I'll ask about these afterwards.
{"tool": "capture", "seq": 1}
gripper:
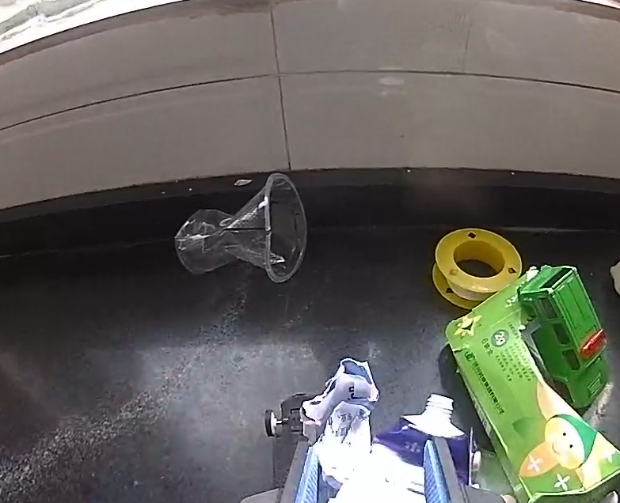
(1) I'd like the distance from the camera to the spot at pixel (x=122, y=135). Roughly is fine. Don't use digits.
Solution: thirty-two centimetres
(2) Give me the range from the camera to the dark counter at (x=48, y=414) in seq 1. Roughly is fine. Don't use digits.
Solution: twenty-seven centimetres
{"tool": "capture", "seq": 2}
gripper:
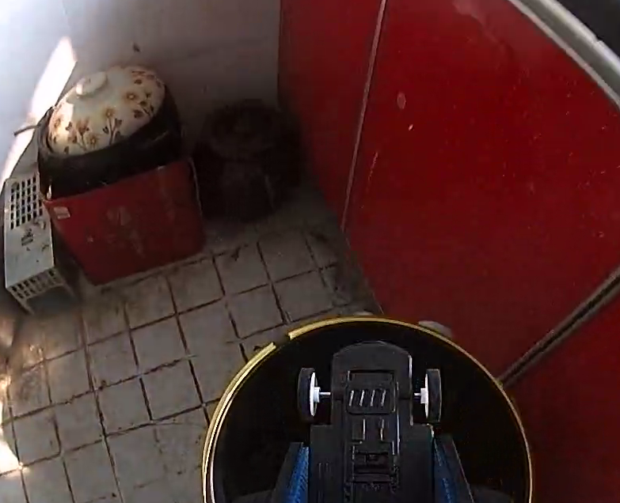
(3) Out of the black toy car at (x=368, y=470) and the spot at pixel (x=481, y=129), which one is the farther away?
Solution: the spot at pixel (x=481, y=129)
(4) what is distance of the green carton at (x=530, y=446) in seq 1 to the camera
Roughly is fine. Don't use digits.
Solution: nineteen centimetres
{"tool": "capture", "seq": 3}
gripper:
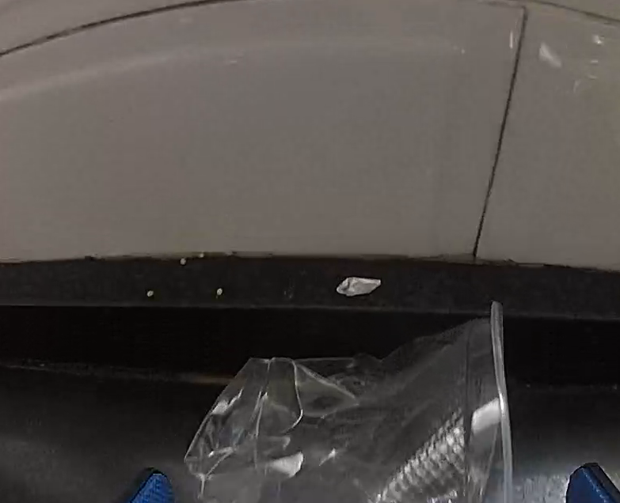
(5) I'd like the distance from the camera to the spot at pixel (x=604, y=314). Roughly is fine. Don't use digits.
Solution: twelve centimetres
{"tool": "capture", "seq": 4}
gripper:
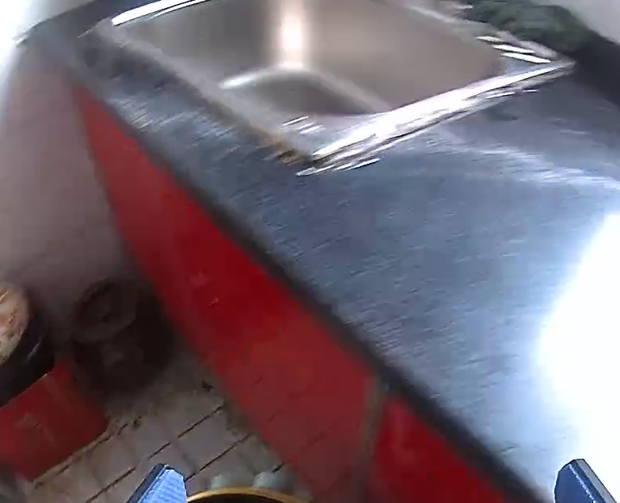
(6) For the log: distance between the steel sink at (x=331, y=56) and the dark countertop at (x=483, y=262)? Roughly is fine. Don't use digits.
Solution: fifty-eight centimetres
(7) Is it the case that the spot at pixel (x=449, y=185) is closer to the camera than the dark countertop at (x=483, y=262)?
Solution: no
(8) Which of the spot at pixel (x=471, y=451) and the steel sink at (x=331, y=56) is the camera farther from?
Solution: the steel sink at (x=331, y=56)
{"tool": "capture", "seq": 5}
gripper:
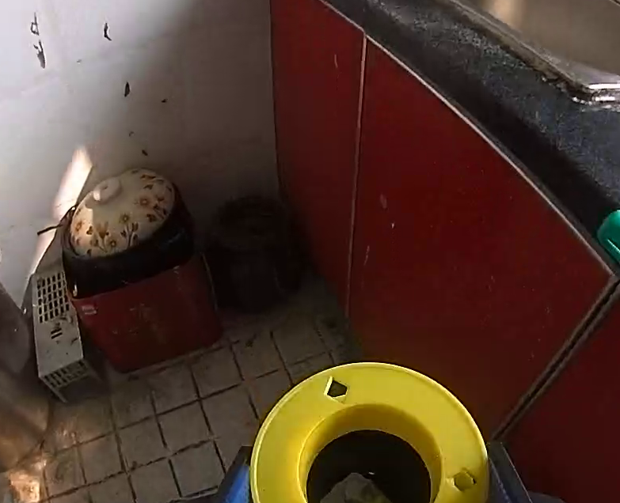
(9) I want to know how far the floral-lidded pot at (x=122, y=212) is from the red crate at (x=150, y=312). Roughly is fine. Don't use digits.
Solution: twenty centimetres
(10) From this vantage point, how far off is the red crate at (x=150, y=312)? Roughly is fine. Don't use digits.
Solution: ninety-one centimetres
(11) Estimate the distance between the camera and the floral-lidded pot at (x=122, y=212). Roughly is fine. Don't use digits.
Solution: eighty-five centimetres
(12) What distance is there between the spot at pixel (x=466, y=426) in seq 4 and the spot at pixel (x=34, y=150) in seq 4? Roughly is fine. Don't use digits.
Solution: ninety-one centimetres
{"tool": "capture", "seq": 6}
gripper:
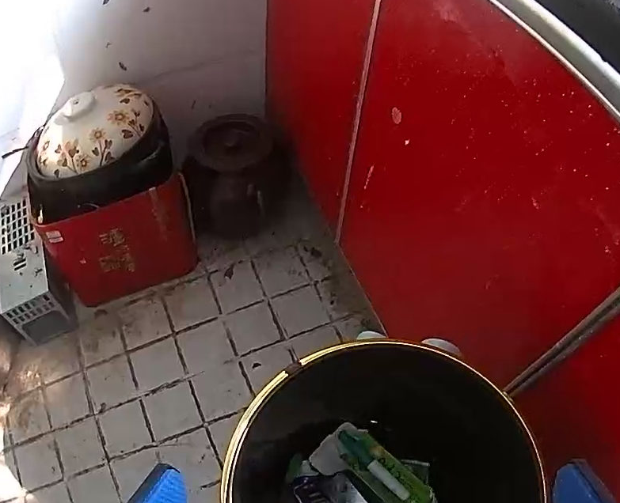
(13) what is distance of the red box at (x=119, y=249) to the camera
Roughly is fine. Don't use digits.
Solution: eighty-four centimetres
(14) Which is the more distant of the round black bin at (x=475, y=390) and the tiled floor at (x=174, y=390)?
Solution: the tiled floor
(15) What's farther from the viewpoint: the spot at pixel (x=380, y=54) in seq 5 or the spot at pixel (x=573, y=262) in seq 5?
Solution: the spot at pixel (x=380, y=54) in seq 5
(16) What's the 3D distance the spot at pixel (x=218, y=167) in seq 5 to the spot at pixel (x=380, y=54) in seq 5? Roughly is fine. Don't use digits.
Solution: sixty-five centimetres
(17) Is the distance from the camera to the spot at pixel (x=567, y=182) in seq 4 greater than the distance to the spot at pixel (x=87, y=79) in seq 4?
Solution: no
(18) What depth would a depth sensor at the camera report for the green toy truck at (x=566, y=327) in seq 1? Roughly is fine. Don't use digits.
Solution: twenty-one centimetres
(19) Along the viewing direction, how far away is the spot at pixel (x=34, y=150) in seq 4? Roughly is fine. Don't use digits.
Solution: eighty-two centimetres
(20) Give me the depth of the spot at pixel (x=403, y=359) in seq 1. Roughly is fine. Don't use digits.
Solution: twenty-seven centimetres
